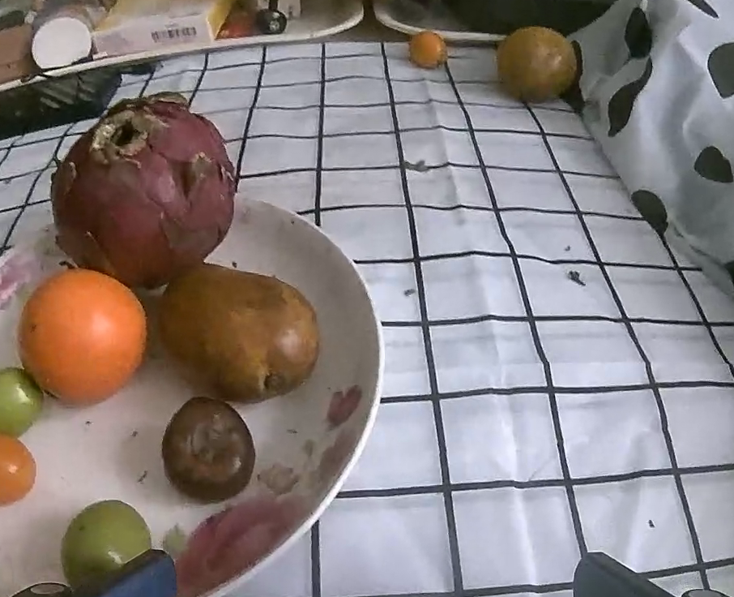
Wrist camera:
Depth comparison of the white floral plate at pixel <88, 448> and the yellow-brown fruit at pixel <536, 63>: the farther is the yellow-brown fruit.
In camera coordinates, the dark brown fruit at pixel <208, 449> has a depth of 19.0 cm.
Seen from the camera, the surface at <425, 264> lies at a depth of 28.3 cm.
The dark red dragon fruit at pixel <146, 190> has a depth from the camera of 20.4 cm.
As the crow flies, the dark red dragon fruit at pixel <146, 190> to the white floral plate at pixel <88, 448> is 10.0 cm.
